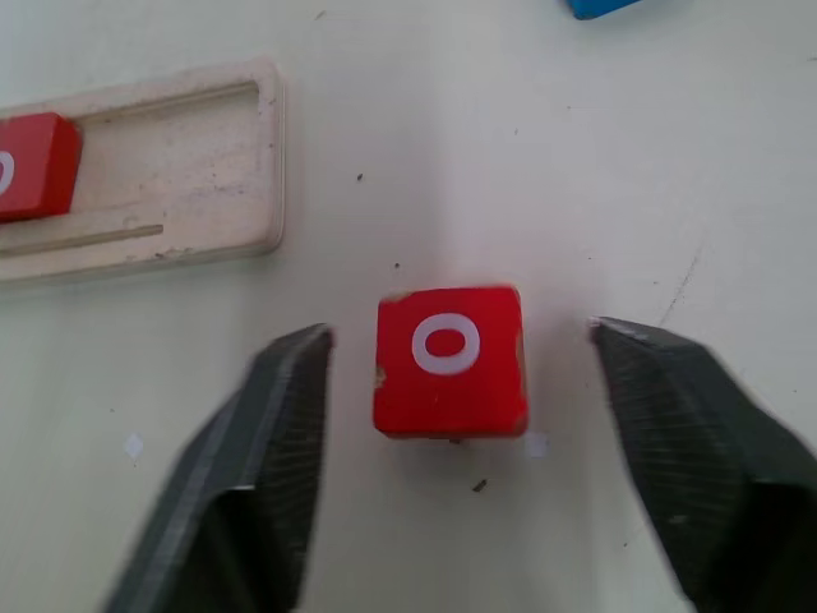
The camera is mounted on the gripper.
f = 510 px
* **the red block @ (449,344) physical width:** 1.1 in
